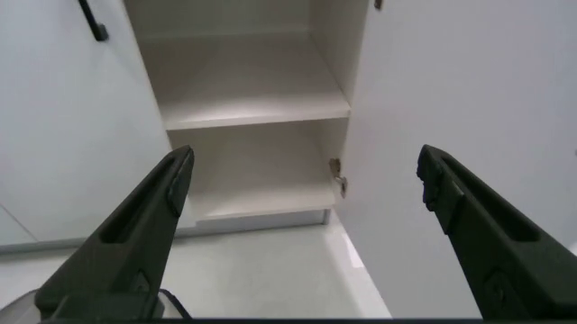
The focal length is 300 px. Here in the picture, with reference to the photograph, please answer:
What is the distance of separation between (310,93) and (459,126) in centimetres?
34.4

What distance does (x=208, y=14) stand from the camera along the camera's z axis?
830 millimetres

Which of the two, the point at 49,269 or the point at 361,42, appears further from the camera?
the point at 49,269

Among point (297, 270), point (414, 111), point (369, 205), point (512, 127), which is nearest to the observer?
point (512, 127)

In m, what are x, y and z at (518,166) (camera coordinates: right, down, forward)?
(0.213, 0.004, 0.264)

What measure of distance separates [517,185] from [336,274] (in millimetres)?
536

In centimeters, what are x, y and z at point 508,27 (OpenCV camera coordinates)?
(19.4, -11.8, 25.2)

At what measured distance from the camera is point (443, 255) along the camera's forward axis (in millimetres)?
387

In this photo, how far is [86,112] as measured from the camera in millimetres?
504

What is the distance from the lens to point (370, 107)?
1.643 feet

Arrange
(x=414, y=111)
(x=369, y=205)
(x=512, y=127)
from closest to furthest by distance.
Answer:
(x=512, y=127) < (x=414, y=111) < (x=369, y=205)

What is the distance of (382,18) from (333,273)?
57.6 centimetres

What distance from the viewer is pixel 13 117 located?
0.50 m

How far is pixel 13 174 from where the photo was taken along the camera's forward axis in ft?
1.88

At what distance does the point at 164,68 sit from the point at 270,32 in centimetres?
32.7

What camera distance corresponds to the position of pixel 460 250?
3.73 inches

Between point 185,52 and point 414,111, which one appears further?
point 185,52

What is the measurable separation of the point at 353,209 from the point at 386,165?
186 millimetres

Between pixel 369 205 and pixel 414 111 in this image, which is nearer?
pixel 414 111

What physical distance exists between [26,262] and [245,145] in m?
0.65

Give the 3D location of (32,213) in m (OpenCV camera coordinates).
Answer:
(-0.552, 0.111, 0.648)

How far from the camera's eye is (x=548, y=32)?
0.735ft

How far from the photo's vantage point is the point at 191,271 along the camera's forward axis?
2.464ft
